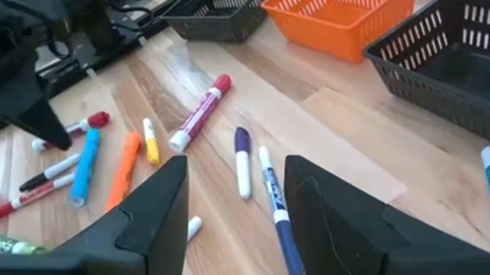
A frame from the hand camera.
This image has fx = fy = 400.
[INFO] the blue-capped white marker near (271,183) ahead of fingertips along the gripper's axis (cm): 20
[INFO] the light blue marker near (79,191) ahead of fingertips along the gripper's axis (cm): 28
[INFO] the pink marker near (187,133) ahead of fingertips along the gripper's axis (cm): 30
[INFO] finger alignment to the blue-capped white marker near (271,183) (cm; use signs: + is right and down): 5, 13
[INFO] the pink marker near (187,133) horizontal side vs hand: left
